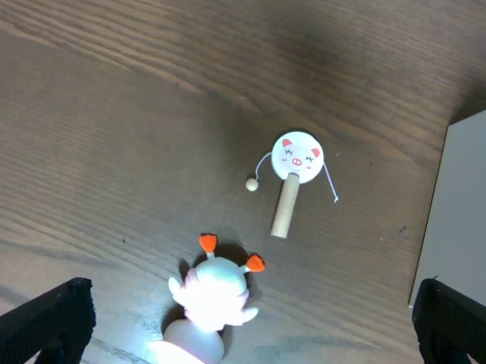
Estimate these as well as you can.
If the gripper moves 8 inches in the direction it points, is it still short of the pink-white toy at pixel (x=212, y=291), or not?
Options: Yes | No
No
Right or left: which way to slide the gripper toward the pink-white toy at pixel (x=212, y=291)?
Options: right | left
left
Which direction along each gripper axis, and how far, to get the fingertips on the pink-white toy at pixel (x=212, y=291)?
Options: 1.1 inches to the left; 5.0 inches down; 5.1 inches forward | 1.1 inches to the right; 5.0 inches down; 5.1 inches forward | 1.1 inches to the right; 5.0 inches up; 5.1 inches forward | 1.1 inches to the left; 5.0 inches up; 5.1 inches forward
1.1 inches to the left; 5.0 inches down; 5.1 inches forward
